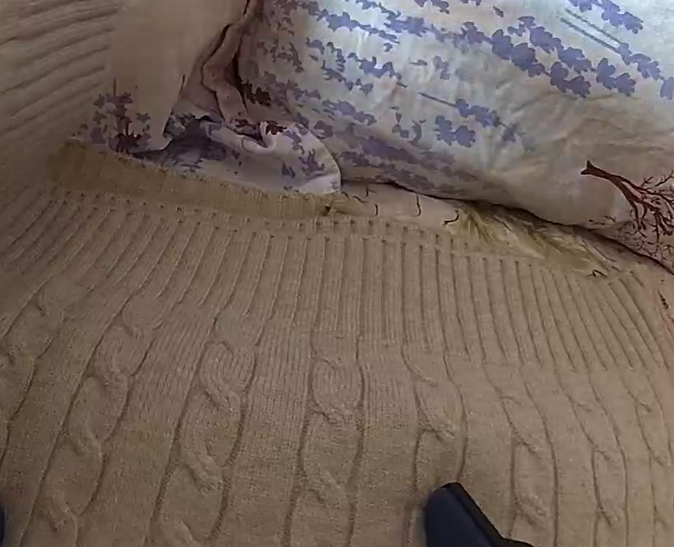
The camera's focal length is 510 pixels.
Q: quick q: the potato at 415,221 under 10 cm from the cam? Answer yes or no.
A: This image doesn't seem to have a potato in it.
Q: Give the pixel coordinates of any pillows.
A: 548,19
Q: what depth is the beige sweater at 218,472 at
Reply in plain English.
A: 10.3 cm.
Q: What distance is pixel 163,315 from the camera at? Reply in plain English.
A: It's about 13.5 cm away.
